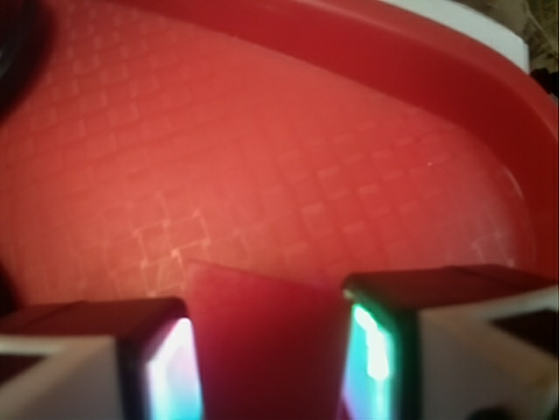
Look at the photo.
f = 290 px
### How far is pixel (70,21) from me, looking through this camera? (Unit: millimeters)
around 94 millimeters

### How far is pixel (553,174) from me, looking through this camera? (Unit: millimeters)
around 69 millimeters

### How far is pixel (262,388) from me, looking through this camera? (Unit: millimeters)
around 66 millimeters

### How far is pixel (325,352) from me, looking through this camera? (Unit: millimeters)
around 68 millimeters

